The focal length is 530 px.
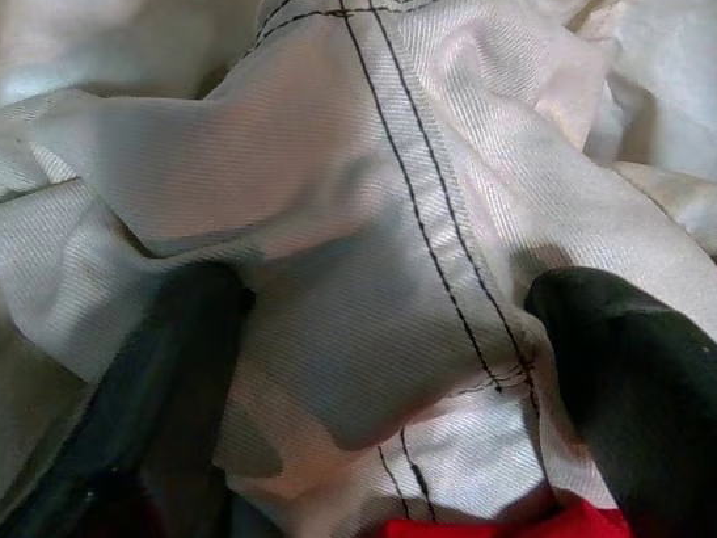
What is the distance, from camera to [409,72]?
0.091 meters

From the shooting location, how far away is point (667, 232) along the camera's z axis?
11.6 centimetres

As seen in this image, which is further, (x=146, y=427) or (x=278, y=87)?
(x=278, y=87)

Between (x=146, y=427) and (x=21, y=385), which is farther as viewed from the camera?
(x=21, y=385)

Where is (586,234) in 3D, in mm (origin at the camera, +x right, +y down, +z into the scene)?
(46, -7, 106)

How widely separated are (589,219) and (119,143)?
3.62 inches

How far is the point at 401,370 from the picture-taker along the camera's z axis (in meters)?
0.089

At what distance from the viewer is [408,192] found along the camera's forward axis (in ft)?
0.293

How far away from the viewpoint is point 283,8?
0.317 feet

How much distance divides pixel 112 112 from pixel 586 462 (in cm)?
10.7

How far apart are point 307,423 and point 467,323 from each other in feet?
0.106

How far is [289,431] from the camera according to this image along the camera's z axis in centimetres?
9.3

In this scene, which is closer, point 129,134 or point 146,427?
point 146,427

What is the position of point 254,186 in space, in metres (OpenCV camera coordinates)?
(-0.018, -0.014, 0.093)

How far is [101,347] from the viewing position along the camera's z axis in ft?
0.324

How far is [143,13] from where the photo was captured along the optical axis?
0.432 feet

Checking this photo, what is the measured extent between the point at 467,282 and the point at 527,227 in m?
0.022

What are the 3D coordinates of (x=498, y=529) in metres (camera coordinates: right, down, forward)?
(0.024, 0.044, 0.091)

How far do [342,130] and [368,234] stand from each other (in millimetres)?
19

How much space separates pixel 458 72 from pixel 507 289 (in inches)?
1.65

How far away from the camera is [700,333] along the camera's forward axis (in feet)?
0.243
